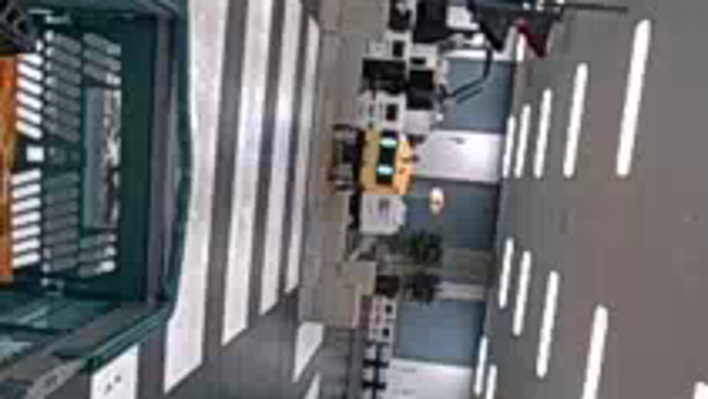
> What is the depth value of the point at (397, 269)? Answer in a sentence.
The camera is separated from the point at (397, 269) by 13.30 meters.
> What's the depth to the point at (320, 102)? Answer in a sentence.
The depth of the point at (320, 102) is 6.57 meters.
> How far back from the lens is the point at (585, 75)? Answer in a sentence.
By my estimate, the point at (585, 75) is 8.34 meters from the camera.
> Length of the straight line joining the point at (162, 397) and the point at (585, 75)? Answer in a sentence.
The vector from the point at (162, 397) to the point at (585, 75) has a length of 6.60 meters.
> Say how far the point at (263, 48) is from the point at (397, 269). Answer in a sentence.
As the crow flies, the point at (263, 48) to the point at (397, 269) is 9.25 meters.
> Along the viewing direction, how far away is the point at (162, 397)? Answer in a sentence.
Relative to the camera, the point at (162, 397) sits at a depth of 3.12 meters.
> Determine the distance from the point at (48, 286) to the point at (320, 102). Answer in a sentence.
The straight-line distance between the point at (48, 286) and the point at (320, 102) is 6.18 meters.
